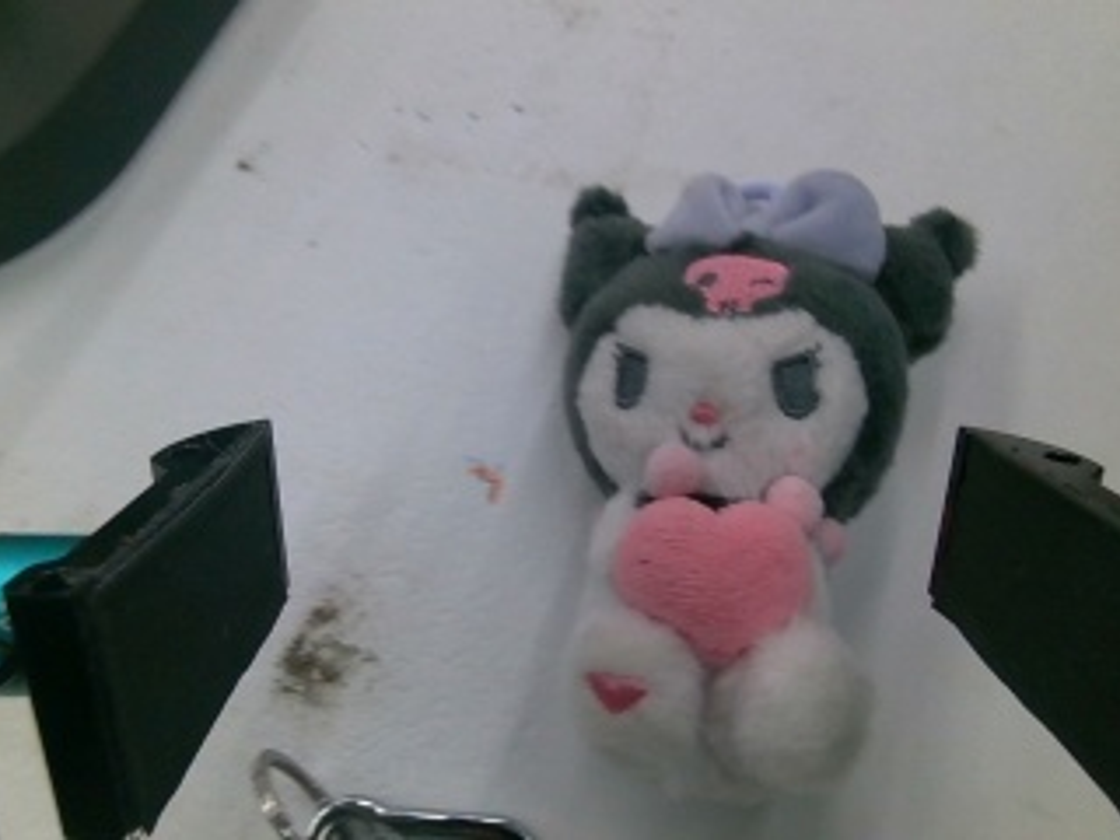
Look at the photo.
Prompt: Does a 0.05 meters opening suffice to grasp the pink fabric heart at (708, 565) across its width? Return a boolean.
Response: True

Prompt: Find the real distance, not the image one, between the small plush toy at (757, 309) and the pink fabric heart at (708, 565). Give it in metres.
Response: 0.047

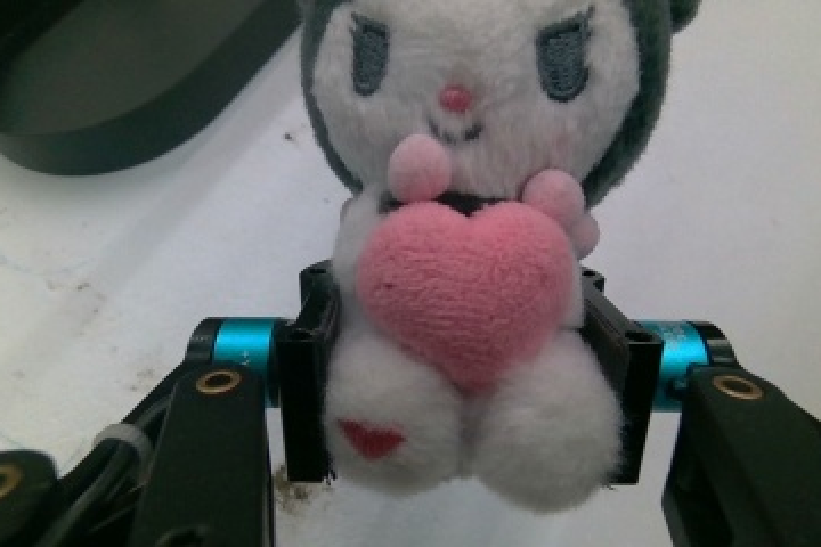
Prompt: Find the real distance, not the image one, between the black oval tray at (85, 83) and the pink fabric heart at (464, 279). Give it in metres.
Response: 0.297

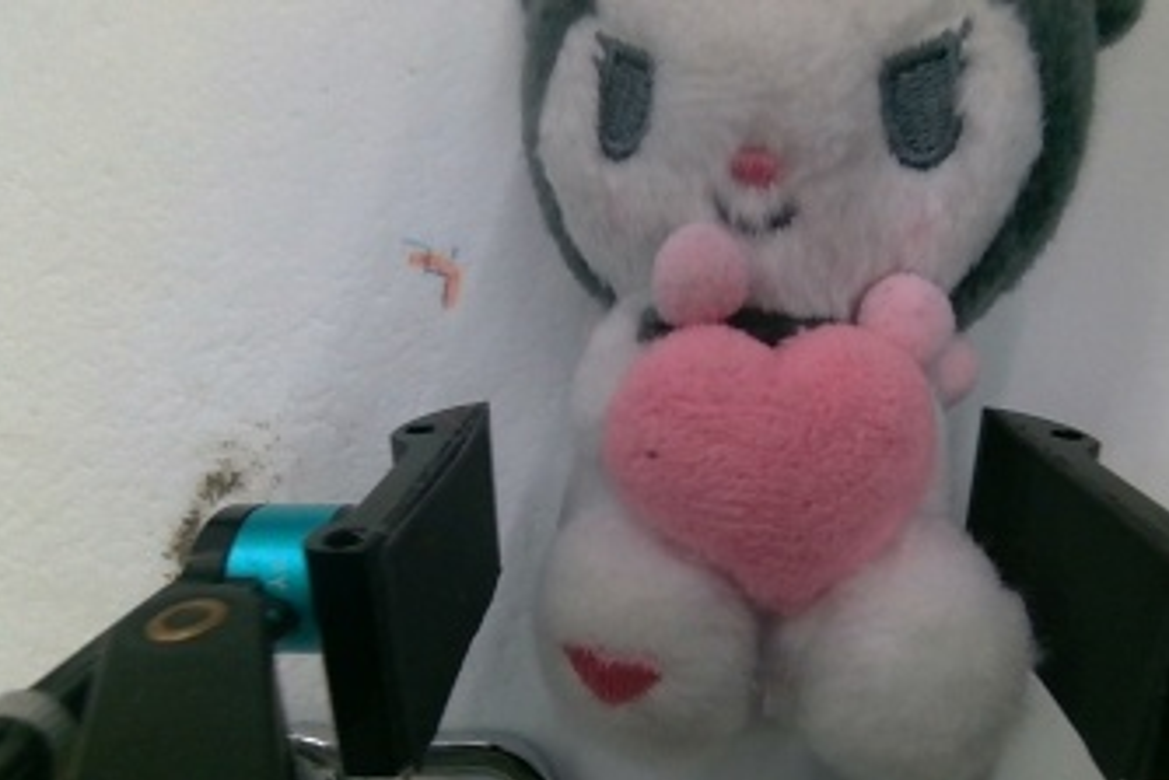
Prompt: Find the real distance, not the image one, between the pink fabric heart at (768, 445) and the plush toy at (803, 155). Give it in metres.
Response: 0.028

